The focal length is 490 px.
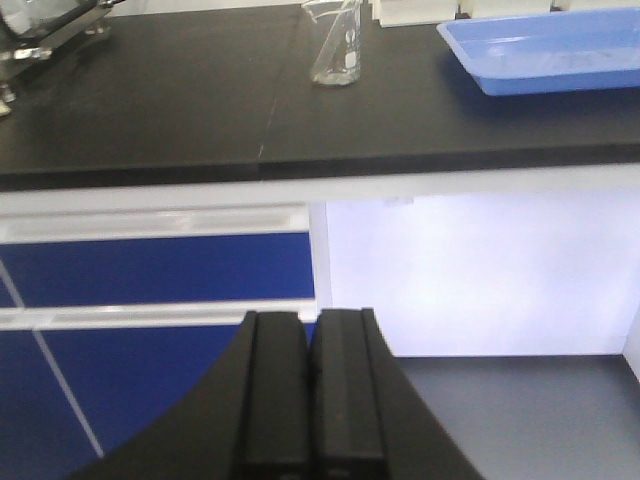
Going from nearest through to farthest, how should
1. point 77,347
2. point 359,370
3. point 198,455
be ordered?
1. point 198,455
2. point 359,370
3. point 77,347

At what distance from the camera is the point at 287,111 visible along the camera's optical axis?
0.59m

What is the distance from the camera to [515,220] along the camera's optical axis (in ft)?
3.11

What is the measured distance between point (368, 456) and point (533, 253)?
1020 mm

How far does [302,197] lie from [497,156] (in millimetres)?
198

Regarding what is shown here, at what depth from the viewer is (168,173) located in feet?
1.68

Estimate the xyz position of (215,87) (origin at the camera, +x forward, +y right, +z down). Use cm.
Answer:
(68.6, -12.4, -19.0)

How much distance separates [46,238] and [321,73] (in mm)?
394

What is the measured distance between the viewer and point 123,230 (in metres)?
0.58

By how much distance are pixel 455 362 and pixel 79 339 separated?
0.86 m

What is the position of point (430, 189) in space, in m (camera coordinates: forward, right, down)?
(0.505, 0.128, -0.035)

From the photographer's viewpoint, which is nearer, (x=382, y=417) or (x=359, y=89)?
(x=382, y=417)

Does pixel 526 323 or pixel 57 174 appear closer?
pixel 57 174

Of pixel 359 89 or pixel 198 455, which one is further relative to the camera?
pixel 359 89

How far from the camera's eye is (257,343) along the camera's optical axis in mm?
105

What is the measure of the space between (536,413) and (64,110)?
1.07 m

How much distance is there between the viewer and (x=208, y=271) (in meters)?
0.61

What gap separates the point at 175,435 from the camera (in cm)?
7.6

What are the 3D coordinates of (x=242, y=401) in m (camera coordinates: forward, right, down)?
(0.085, -0.011, 0.030)

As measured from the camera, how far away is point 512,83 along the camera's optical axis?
0.55 meters

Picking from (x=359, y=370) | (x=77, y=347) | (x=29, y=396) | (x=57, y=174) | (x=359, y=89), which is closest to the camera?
(x=359, y=370)

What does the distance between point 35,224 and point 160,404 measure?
0.35 m

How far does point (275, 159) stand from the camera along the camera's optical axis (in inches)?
19.50
